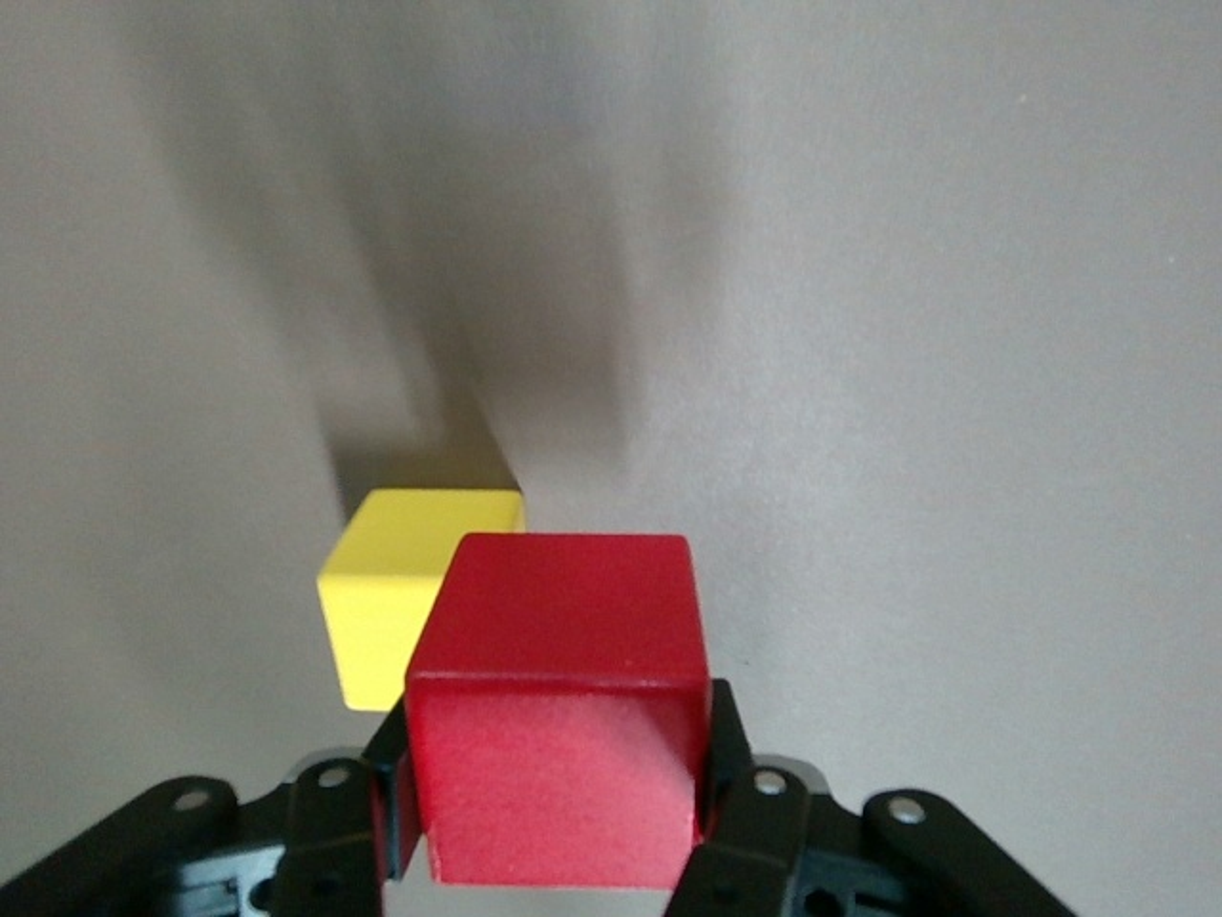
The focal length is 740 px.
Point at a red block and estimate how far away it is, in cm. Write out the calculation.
Location: (558, 673)
Opposite edges: (409, 711), (709, 711)
Size in the image = 709 − 409 = 300 px
Real size ≈ 4.9 cm
Distance from the camera = focal length × real size / size in the image = 740 × 4.9 / 300 = 12.1 cm
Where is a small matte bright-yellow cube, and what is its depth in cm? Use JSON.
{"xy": [379, 581], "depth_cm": 19.3}
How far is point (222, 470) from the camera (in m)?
0.242
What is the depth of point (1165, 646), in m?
0.262
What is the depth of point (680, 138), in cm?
19.2
